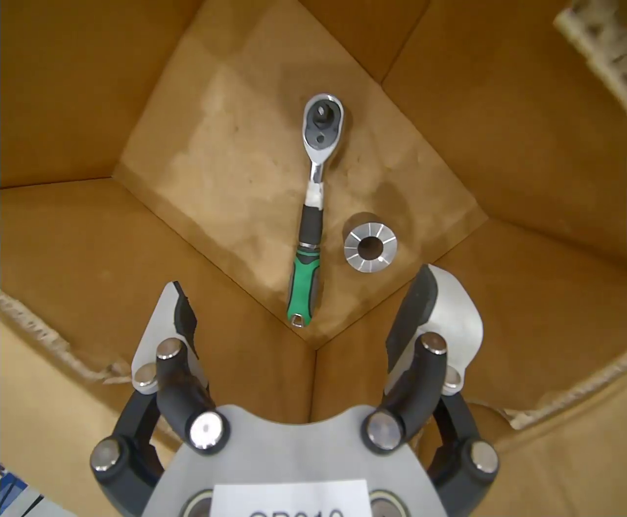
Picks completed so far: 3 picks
How far does the spot at (370,248) lie from the point of view of this shot?
=> 0.209 m
In the actual world, the surface at (132,330) is how far from the spot at (370,248)?
=> 0.188 m
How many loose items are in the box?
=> There are two loose items in the box.
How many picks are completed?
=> 3 picks
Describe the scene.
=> A camera looks down past a gripper into an open cardboard box. A ratchet wrench with a black and green handle lies on the bottom, next to a silvery ring-shaped part with a hole in its centre.
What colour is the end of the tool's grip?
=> Green
